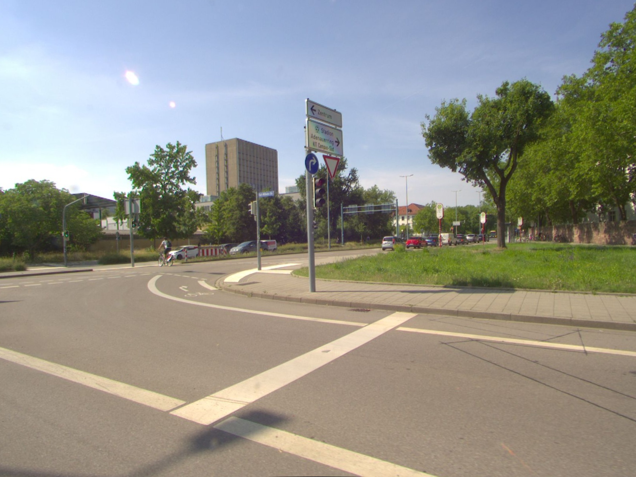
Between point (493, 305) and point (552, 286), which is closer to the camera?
point (493, 305)

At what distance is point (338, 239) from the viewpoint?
7951 cm

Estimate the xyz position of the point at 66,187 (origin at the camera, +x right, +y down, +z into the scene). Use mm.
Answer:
(-26854, -5198, 41562)

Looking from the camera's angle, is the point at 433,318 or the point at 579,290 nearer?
the point at 433,318

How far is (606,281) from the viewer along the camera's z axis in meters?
10.1

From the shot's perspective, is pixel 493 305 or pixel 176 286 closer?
pixel 493 305

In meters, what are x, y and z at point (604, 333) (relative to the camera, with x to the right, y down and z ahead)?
(4.81, 1.53, 6.57)

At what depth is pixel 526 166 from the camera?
169 ft

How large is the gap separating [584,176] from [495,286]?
31.4 metres

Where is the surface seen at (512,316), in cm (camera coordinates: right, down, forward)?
(382, 147, 765)

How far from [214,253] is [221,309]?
74.7ft

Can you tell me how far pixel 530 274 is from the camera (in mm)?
12034

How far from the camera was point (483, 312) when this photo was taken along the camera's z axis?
795 cm

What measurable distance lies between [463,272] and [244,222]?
5662 centimetres

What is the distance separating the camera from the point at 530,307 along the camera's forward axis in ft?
27.3

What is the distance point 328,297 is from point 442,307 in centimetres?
296

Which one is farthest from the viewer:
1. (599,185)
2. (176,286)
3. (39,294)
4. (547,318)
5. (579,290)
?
(599,185)

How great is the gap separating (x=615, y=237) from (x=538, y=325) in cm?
4143

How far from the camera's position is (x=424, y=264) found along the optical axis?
16016mm

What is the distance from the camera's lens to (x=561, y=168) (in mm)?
40066

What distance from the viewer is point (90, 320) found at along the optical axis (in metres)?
8.02

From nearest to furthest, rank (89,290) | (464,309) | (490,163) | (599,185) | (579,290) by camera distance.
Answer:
(464,309), (579,290), (89,290), (490,163), (599,185)

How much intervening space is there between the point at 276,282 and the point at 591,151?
30.0 meters
